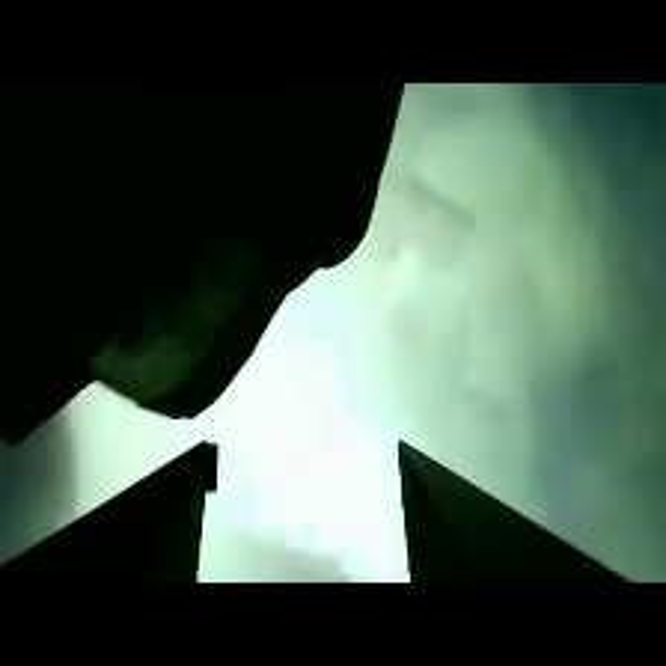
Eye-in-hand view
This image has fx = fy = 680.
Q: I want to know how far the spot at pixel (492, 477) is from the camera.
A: 36.4cm or so.
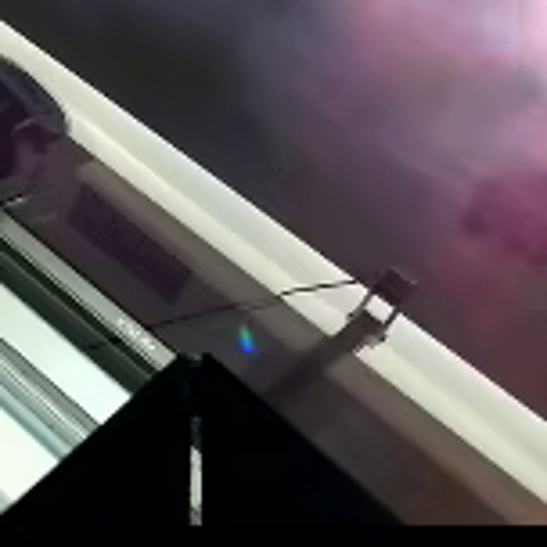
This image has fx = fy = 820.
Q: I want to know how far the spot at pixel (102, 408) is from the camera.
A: 42.2cm or so.
